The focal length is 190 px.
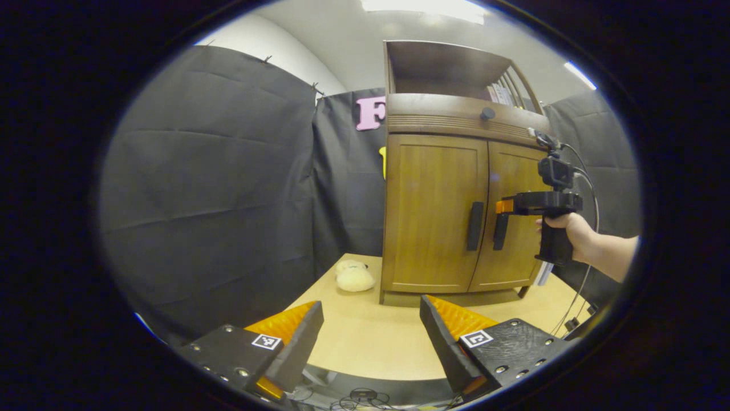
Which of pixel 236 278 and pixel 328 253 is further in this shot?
pixel 328 253

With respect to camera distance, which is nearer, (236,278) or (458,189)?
(458,189)

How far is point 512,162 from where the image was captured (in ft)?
1.249

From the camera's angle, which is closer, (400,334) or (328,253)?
(400,334)

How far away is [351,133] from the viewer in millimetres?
1217

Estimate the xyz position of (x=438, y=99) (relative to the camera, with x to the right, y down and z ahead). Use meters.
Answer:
(0.222, -0.375, 0.421)

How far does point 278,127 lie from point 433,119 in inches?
39.76

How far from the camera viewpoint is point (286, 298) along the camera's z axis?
1.009m

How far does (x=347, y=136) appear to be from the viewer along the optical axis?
1.226 metres

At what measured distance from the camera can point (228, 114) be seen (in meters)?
0.680

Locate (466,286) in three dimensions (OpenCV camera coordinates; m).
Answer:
(0.332, 0.288, 0.477)

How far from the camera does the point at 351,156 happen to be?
122.3 cm

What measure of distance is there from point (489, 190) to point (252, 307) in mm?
1305

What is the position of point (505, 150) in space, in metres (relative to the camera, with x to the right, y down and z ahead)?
(0.407, -0.191, 0.382)

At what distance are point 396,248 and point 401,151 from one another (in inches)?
12.07

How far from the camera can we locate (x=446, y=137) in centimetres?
42.8

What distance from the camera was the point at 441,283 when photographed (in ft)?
1.609

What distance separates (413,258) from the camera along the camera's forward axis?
0.497 metres

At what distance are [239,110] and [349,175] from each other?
35.60 inches

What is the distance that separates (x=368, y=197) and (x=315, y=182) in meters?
0.411

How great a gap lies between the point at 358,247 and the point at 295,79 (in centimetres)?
160.5

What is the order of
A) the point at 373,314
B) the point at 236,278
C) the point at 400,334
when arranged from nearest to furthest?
the point at 400,334, the point at 373,314, the point at 236,278

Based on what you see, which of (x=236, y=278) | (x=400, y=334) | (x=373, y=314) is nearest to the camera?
(x=400, y=334)
